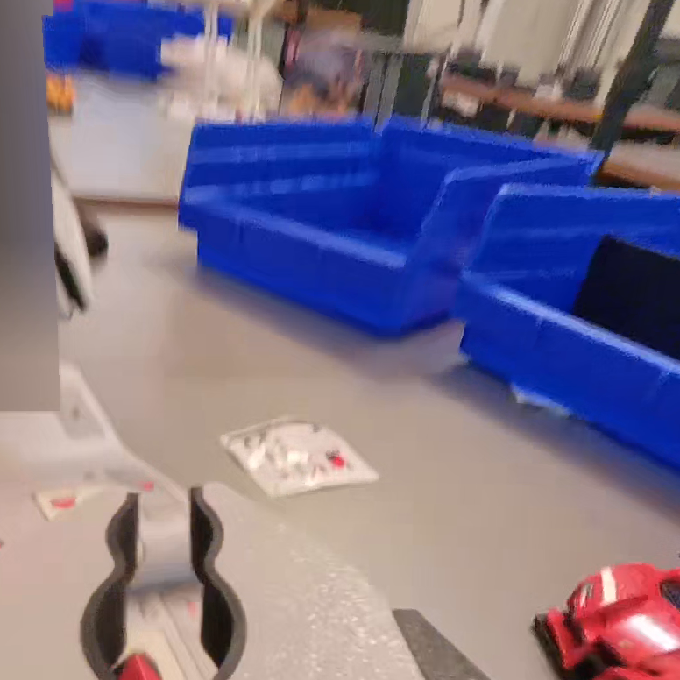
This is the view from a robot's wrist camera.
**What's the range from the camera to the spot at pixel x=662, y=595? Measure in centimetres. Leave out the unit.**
29.0

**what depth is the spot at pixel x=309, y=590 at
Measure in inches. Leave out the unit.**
3.7

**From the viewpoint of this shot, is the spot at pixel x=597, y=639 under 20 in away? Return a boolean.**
True

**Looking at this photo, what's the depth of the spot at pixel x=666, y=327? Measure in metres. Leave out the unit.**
0.583

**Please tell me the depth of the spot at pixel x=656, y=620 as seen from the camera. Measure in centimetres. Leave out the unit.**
27.0

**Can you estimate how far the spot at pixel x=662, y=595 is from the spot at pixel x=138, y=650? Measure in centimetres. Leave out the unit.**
20.3

